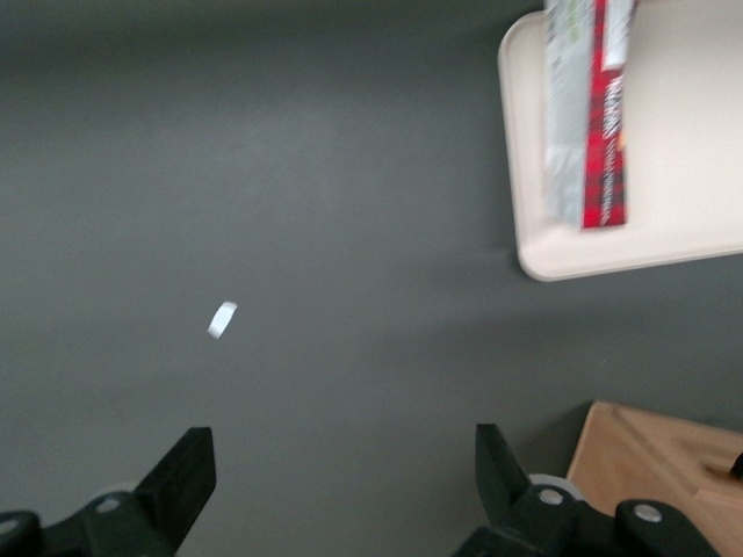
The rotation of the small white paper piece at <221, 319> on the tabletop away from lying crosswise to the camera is 61 degrees.
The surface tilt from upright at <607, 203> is 76 degrees.
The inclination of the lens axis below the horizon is 78 degrees.
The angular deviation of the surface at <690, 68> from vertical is 90 degrees.
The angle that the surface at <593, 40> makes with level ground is 87 degrees.
